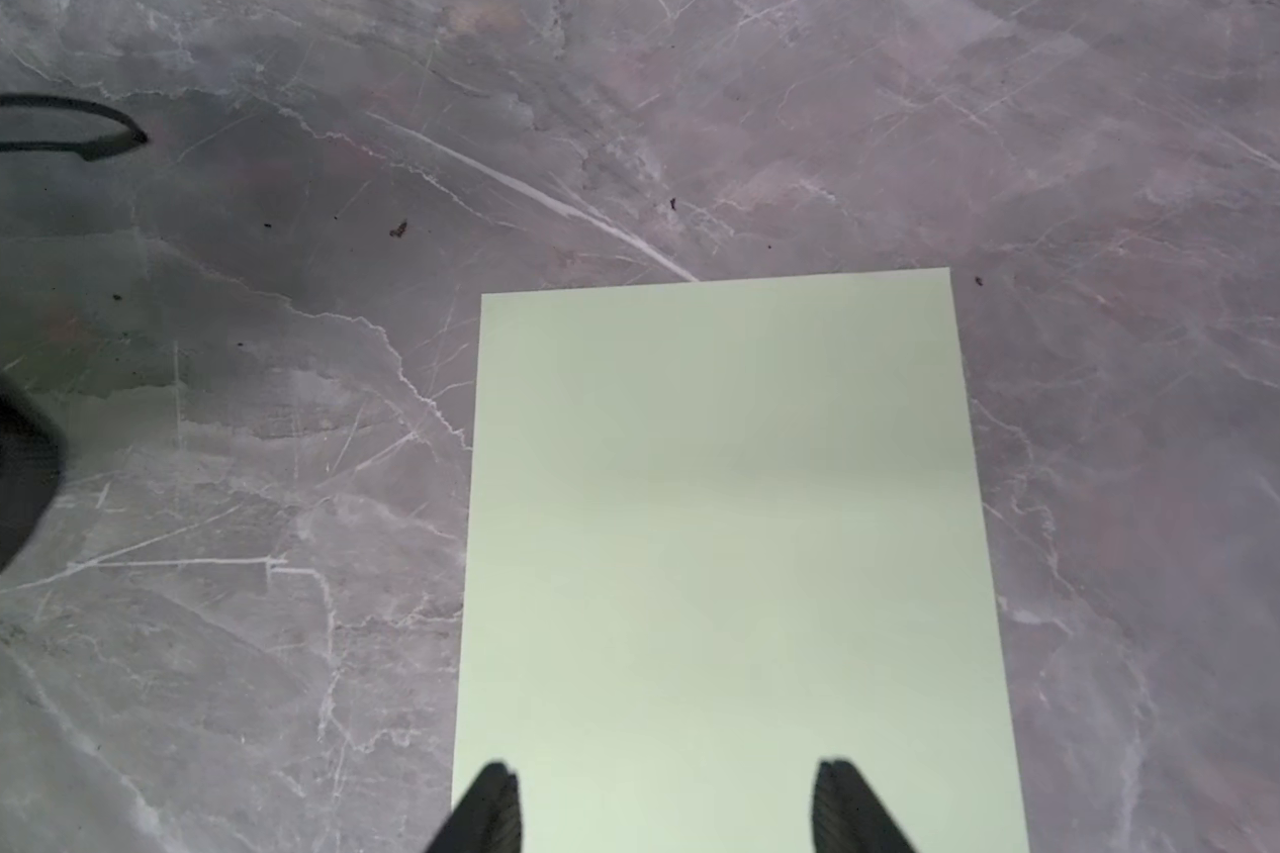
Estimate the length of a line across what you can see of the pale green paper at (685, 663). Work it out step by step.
Real span ≈ 20.8 cm
Endpoints: (459, 685), (997, 634)
Span in the image = √((997 − 459)² + (685 − 634)²) = 540 px
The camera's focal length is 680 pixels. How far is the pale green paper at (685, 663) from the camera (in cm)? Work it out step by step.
Depth = focal length × real span / span in the image = 680 × 20.8 / 540 = 26.2 cm
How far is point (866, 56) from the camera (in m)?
0.330
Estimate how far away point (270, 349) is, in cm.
31.5
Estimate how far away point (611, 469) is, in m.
0.287
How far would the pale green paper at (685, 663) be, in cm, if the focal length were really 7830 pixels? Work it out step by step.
Depth = focal length × real span / span in the image = 7830 × 20.8 / 540 = 301.6 cm
